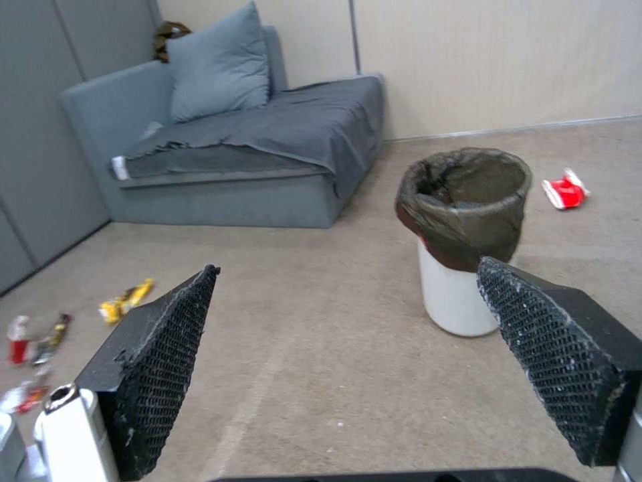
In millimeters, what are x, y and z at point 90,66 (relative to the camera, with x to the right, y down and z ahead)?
(-1161, -691, 1654)

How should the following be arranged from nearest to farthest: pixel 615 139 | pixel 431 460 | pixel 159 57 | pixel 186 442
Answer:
1. pixel 431 460
2. pixel 186 442
3. pixel 615 139
4. pixel 159 57

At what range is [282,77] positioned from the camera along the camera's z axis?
1.813m

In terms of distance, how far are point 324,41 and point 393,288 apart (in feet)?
4.044

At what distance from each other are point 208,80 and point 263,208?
743 millimetres

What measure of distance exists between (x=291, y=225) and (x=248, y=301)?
0.388 meters

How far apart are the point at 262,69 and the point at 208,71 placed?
11.44 inches

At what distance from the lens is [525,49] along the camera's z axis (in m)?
1.395

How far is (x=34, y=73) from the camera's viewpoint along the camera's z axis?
143.8 cm

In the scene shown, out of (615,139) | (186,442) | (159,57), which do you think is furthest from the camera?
(159,57)

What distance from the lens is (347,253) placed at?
1065 millimetres

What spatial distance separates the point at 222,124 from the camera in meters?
1.482

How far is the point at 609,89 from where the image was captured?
1.340 metres

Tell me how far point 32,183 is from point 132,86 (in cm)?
58.7

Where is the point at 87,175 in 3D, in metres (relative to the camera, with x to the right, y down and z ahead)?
(-1.166, -0.273, 1.642)

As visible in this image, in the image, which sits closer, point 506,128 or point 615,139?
point 615,139

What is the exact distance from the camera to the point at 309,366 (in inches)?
28.93

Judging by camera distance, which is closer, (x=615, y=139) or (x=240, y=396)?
(x=240, y=396)

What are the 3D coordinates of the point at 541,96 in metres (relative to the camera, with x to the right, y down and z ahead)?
(0.999, -0.505, 1.447)

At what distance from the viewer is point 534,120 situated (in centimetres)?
149.6

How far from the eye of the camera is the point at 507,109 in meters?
1.519

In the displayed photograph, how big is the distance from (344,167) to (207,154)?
55.7 cm
